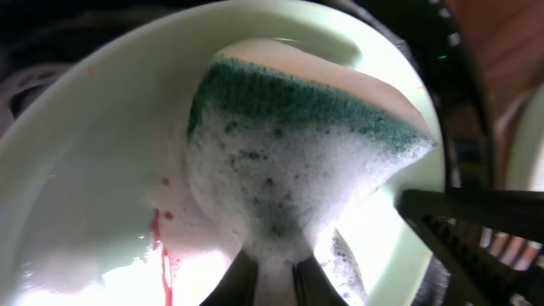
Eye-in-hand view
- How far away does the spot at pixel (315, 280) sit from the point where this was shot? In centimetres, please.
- 6.8 cm.
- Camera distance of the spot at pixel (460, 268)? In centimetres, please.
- 13.1 cm.
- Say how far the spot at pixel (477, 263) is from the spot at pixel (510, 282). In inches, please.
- 0.6 in.
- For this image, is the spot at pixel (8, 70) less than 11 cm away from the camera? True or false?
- True.
